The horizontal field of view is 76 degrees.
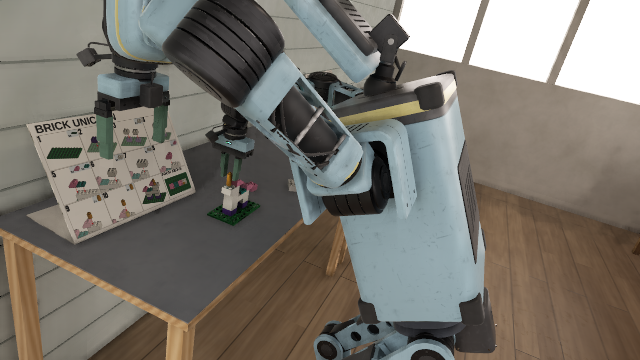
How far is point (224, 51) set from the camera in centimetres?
38.2

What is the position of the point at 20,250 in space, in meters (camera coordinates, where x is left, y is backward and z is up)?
(0.776, -1.056, -0.183)

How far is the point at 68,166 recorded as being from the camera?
101.2 cm

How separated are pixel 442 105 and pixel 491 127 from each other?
3711 millimetres

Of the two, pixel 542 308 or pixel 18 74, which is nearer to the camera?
pixel 18 74

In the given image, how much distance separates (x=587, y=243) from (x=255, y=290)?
2897mm

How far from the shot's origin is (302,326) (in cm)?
191.9

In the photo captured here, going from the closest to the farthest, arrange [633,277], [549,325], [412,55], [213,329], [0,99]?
[0,99], [213,329], [549,325], [633,277], [412,55]

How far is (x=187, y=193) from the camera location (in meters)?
1.32

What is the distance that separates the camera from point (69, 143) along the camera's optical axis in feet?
3.36

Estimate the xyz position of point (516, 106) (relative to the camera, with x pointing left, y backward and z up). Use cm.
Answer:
(-188.4, -390.7, 70.5)

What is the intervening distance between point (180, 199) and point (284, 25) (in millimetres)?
1224

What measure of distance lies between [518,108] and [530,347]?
2518 mm

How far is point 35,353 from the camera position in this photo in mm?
1210

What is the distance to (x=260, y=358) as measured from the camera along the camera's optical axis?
5.598 feet

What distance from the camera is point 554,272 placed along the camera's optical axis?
9.375 ft

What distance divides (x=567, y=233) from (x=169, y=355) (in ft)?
11.79

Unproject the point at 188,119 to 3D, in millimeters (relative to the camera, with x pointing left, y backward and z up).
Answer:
(530, -1642, 244)

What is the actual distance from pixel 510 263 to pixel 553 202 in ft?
5.20

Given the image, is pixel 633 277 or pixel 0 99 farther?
pixel 633 277

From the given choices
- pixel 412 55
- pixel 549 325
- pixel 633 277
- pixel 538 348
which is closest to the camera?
pixel 538 348

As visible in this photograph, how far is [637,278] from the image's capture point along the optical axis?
3018mm

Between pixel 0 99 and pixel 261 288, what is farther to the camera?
pixel 261 288
